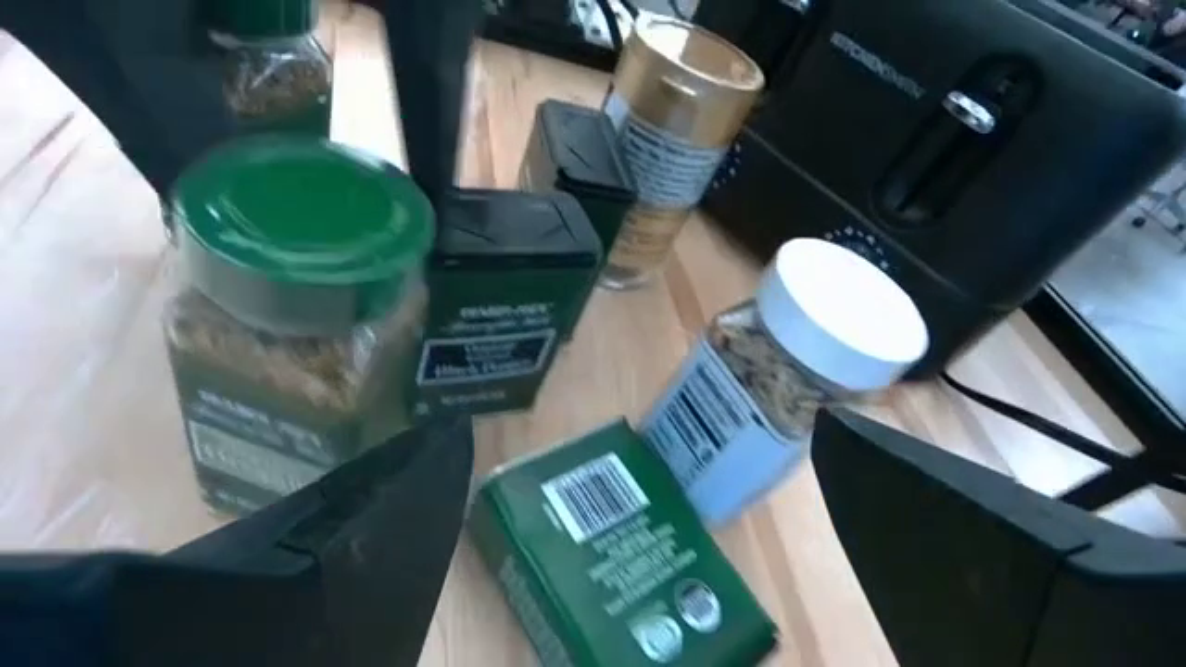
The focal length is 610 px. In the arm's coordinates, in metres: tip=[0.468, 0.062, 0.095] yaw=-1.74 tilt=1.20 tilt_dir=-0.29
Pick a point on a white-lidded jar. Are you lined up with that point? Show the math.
White-lidded jar: pixel (807, 362)
Going straight down, the gripper lands at: (545, 598)
Offset right in the image ≈ 0.047 m
Offset up in the image ≈ 0.038 m
Image right, in the arm's axes = (cos(yaw), sin(yaw)) = (cos(-1.74), sin(-1.74)) = (-0.168, -0.986)
Image up, in the arm's axes = (-sin(yaw), cos(yaw)) = (0.986, -0.168)
Move = offset right × image right + offset up × image up = 0.047 × (-0.168, -0.986) + 0.038 × (0.986, -0.168) = (0.030, -0.053) m
Target = tip + move = (0.468, 0.062) + (0.030, -0.053) = (0.498, 0.009) m
Length of the move = √(0.030² + (-0.053)²) = 0.061 m
Lined up (within 0.02 m)? 0.061 ≥ 0.02, so no
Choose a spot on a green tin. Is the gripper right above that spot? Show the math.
Green tin: pixel (621, 540)
Going straight down, the gripper lands at: (545, 598)
Offset right in the image ≈ 0.019 m
Offset up in the image ≈ 0.018 m
Image right, in the arm's axes = (cos(yaw), sin(yaw)) = (cos(-1.74), sin(-1.74)) = (-0.168, -0.986)
Image up, in the arm's axes = (-sin(yaw), cos(yaw)) = (0.986, -0.168)
Move = offset right × image right + offset up × image up = 0.019 × (-0.168, -0.986) + 0.018 × (0.986, -0.168) = (0.015, -0.022) m
Target = tip + move = (0.468, 0.062) + (0.015, -0.022) = (0.483, 0.040) m
Length of the move = √(0.015² + (-0.022)²) = 0.027 m
Lined up (within 0.02 m)? 0.027 ≥ 0.02, so no
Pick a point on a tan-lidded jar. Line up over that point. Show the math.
Tan-lidded jar: pixel (677, 112)
Going straight down, the gripper lands at: (545, 598)
Offset right in the image ≈ 0.023 m
Offset up in the image ≈ 0.160 m
Image right, in the arm's axes = (cos(yaw), sin(yaw)) = (cos(-1.74), sin(-1.74)) = (-0.168, -0.986)
Image up, in the arm's axes = (-sin(yaw), cos(yaw)) = (0.986, -0.168)
Move = offset right × image right + offset up × image up = 0.023 × (-0.168, -0.986) + 0.160 × (0.986, -0.168) = (0.154, -0.050) m
Target = tip + move = (0.468, 0.062) + (0.154, -0.050) = (0.622, 0.012) m
Length of the move = √(0.154² + (-0.050)²) = 0.162 m
Lined up before moving (within 0.02 m)? 0.162 ≥ 0.02, so no
